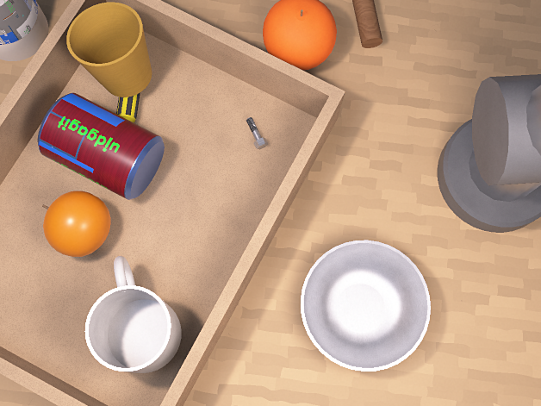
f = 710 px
### Give me the range from the camera to the cup @ [108, 43].
Roughly 77.1 centimeters.

### Distance of the can @ [100, 145] from the lens?
Maybe 70.8 centimeters.

### Can you tell how far the bowl @ [365, 305] is from the camera?
The camera is 74.2 centimeters from the bowl @ [365, 305].

### What's the additional depth of the bolt @ [257, 134] compared with pixel [162, 359]?
The bolt @ [257, 134] sits 10.7 centimeters further back.

### Give me the range from the camera to pixel [500, 353].
The camera is 73.5 centimeters from pixel [500, 353].

### What's the range from the camera to pixel [236, 297]?
It's about 69.9 centimeters away.

### Please tell me the depth of pixel [342, 299] as seen from the camera.
Around 74.4 centimeters.

